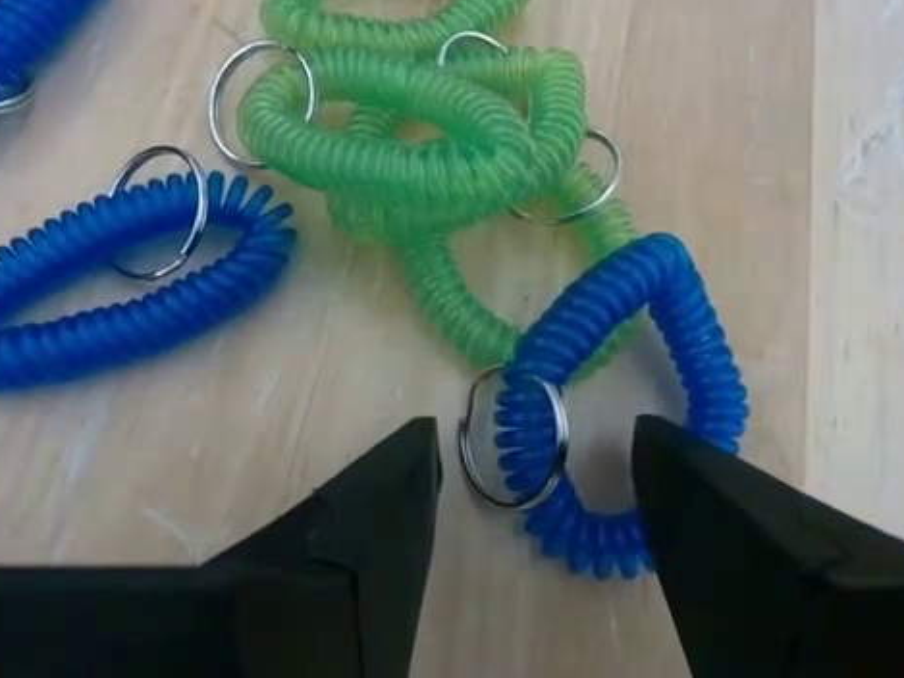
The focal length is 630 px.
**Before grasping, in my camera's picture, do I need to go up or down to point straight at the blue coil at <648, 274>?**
up

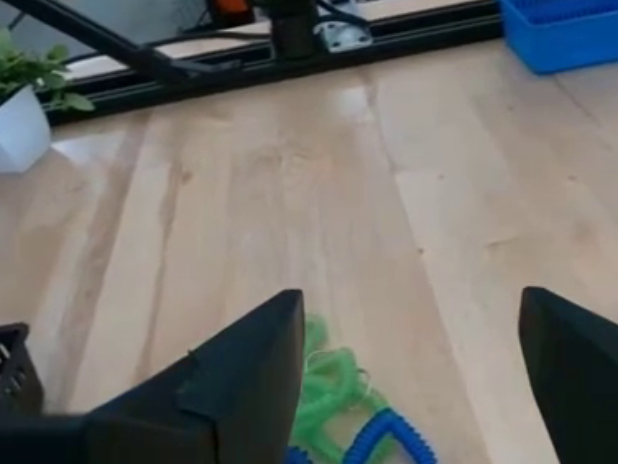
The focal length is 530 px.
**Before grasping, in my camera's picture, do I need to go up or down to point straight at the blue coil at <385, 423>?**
down

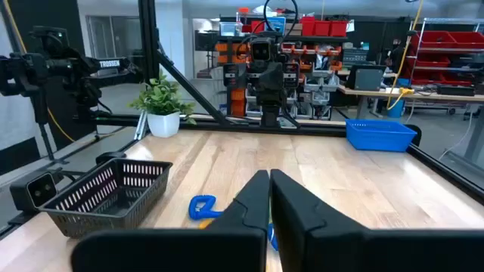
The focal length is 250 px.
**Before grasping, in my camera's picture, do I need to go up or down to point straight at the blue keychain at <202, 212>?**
down

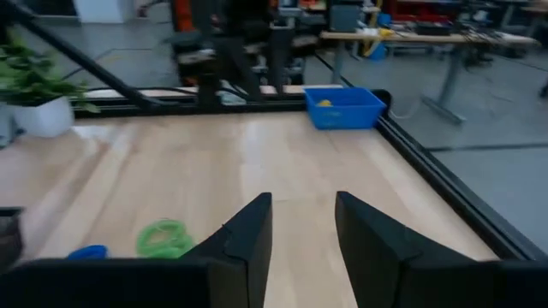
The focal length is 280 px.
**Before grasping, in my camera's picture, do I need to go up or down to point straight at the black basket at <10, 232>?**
down

